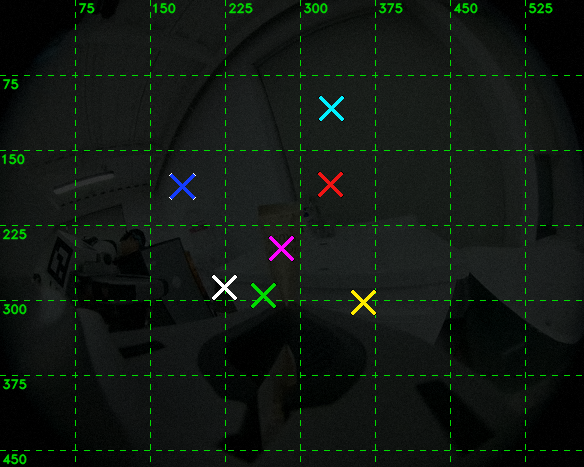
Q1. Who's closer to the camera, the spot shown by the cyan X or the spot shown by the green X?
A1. The spot shown by the green X.

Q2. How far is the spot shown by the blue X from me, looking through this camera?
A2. 1715mm.

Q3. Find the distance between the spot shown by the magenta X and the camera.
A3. 123mm.

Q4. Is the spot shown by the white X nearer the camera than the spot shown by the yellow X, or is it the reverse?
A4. The spot shown by the yellow X.

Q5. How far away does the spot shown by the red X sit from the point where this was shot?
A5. 896mm.

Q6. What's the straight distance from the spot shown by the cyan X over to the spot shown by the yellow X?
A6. 1118mm.

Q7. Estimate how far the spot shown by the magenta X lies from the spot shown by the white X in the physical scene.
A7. 1490mm.

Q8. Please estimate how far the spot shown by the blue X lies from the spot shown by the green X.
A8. 2135mm.

